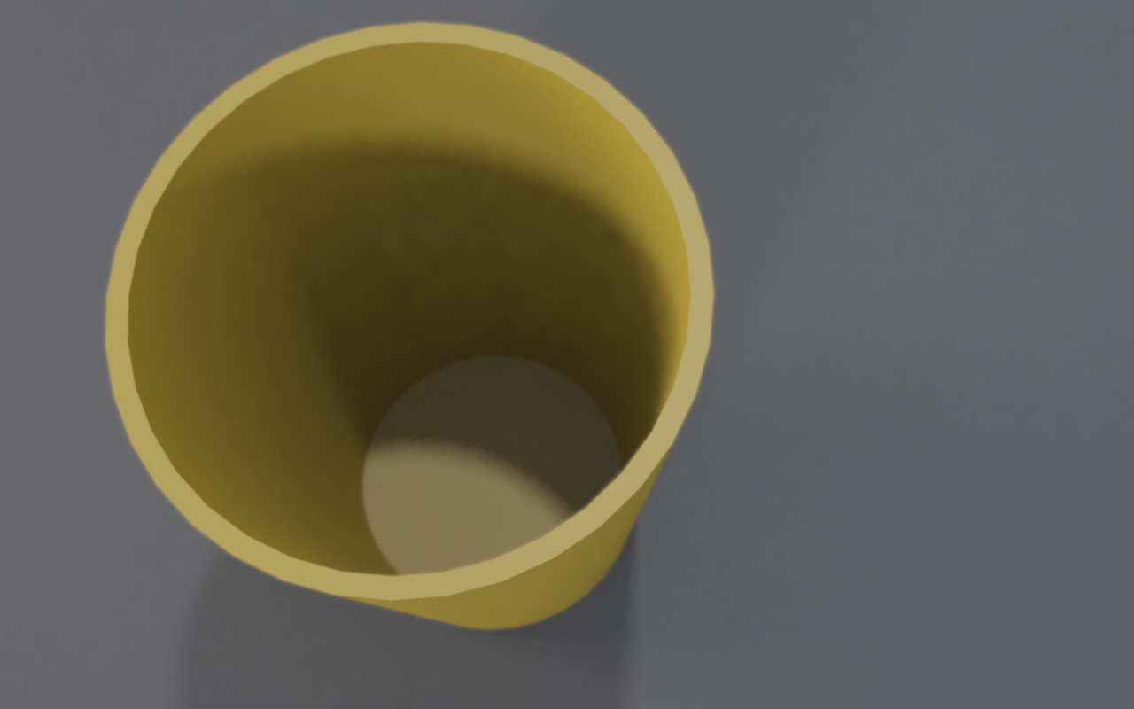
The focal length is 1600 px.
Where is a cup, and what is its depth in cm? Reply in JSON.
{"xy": [414, 321], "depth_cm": 29.7}
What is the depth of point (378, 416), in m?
0.313
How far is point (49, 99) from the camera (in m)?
0.347
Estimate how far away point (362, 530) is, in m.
0.302
